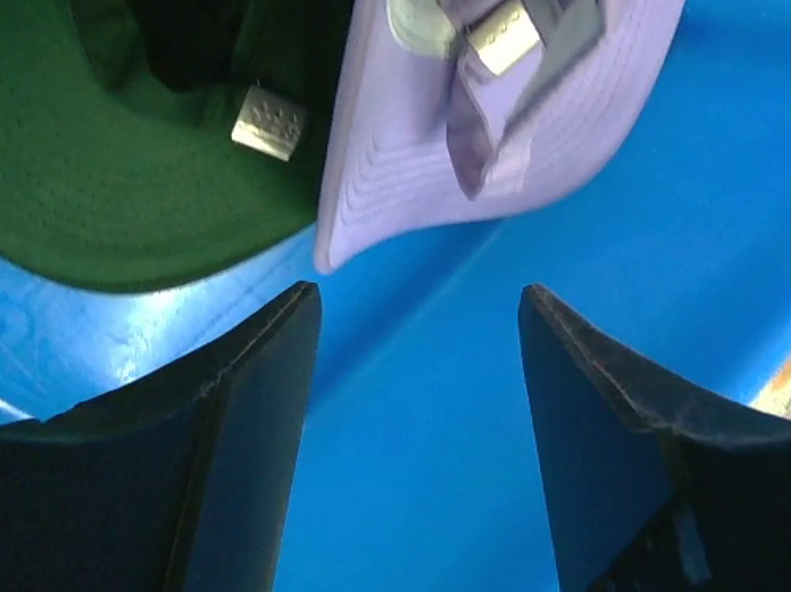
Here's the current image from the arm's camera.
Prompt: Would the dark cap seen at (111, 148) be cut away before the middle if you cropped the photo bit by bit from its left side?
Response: yes

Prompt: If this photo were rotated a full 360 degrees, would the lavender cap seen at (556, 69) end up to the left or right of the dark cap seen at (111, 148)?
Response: right

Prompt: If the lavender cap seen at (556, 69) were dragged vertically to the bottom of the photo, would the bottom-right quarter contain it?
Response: yes

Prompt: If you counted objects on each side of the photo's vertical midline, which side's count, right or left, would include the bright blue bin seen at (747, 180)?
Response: right

